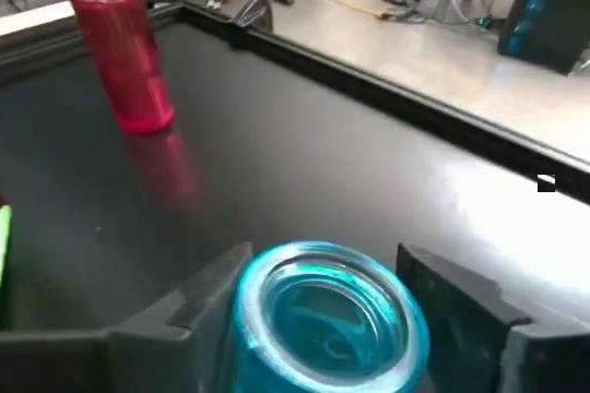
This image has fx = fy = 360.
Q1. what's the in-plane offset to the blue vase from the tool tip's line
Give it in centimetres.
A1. left: 0.3 centimeters; down: 0.7 centimeters

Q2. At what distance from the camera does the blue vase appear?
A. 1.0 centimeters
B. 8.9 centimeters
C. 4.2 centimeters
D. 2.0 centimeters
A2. B.

